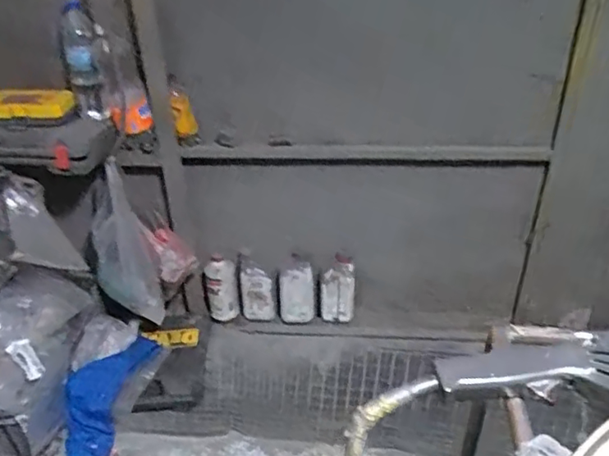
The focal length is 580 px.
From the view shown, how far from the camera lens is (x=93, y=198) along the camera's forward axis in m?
1.44

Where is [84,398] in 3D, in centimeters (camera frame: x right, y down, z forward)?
(-52.9, 40.9, 138.5)

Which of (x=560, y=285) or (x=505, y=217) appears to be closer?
(x=505, y=217)

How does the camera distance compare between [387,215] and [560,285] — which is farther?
[560,285]

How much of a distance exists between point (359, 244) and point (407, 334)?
0.31 meters

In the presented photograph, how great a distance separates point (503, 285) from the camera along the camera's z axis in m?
1.83

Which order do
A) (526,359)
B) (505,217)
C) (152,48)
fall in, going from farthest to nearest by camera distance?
(505,217)
(152,48)
(526,359)

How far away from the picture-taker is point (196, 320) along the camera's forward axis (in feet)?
5.39

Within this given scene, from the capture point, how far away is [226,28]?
4.460 ft

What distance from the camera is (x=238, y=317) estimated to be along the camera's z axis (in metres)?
1.66

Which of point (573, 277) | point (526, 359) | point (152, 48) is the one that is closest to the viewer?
point (526, 359)

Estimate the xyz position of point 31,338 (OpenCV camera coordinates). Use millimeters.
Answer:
(-706, 286, 1492)

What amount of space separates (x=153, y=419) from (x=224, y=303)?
1.177ft

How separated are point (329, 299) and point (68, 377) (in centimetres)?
69.0

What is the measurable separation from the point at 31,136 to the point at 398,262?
0.95 meters

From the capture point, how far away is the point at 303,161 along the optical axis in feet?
4.76

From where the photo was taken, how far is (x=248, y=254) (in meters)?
1.54

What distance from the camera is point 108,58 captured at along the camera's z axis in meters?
1.27

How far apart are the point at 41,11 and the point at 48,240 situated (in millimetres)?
525

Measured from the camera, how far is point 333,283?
5.106 ft

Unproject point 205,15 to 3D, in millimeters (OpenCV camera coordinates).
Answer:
(-234, -501, 1362)

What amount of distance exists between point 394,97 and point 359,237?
1.243 ft
